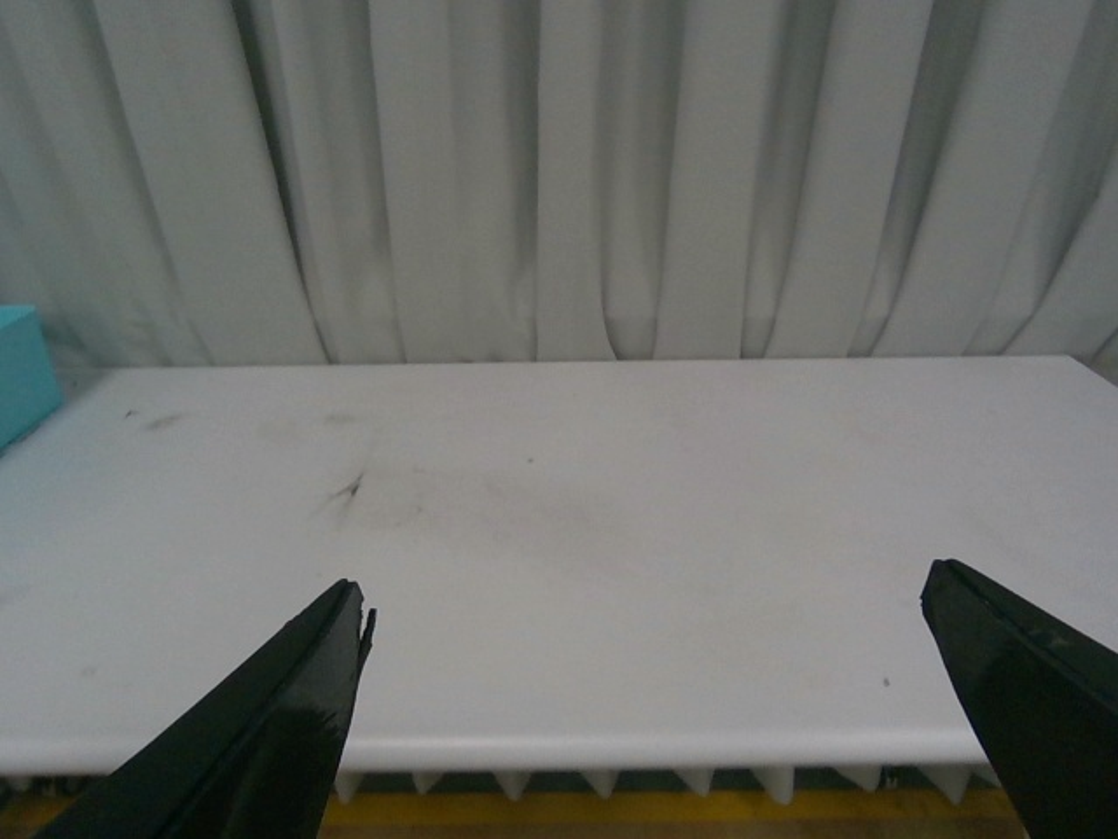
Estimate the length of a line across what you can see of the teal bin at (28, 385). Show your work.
True span ~ 11.0 cm
Opposite edges: (30, 306), (30, 430)
Span in the image = 430 - 306 = 124 px
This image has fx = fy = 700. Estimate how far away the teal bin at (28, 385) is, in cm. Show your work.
Depth = focal length * true span / span in the image = 700 * 11.0 / 124 = 62.1 cm
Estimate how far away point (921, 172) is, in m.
0.613
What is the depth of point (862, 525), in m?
0.505
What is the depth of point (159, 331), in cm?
68.1
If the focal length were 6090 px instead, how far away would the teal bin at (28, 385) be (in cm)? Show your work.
Depth = focal length * true span / span in the image = 6090 * 11.0 / 124 = 540.2 cm
